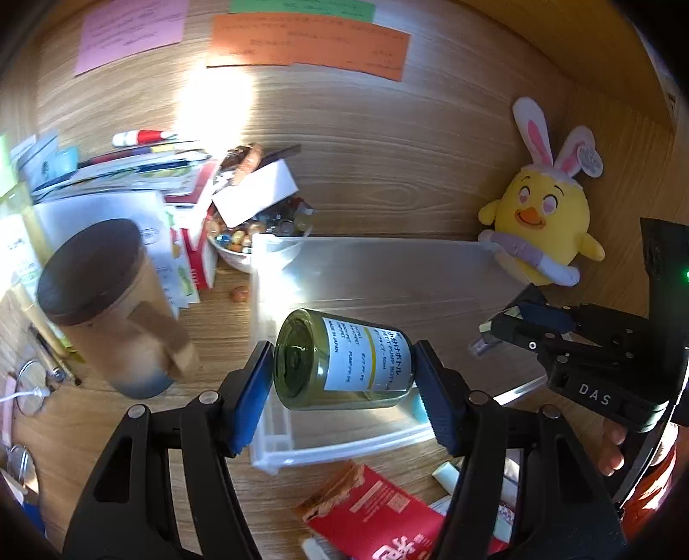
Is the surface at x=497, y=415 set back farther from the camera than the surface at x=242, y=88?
nope
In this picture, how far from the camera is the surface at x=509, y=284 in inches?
The surface at x=509, y=284 sits 9.8 inches from the camera.
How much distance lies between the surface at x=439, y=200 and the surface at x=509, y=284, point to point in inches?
The Euclidean distance from the surface at x=439, y=200 to the surface at x=509, y=284 measures 6.7 inches.
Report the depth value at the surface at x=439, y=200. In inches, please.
The estimated depth of the surface at x=439, y=200 from the camera is 14.3 inches.
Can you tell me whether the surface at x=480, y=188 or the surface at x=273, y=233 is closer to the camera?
In the comparison between the surface at x=480, y=188 and the surface at x=273, y=233, the closer to the camera is the surface at x=273, y=233.
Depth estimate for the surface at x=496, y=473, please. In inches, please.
Looking through the camera, the surface at x=496, y=473 is about 1.6 inches away.
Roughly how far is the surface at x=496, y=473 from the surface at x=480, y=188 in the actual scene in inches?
The direct distance between the surface at x=496, y=473 and the surface at x=480, y=188 works out to 16.2 inches.
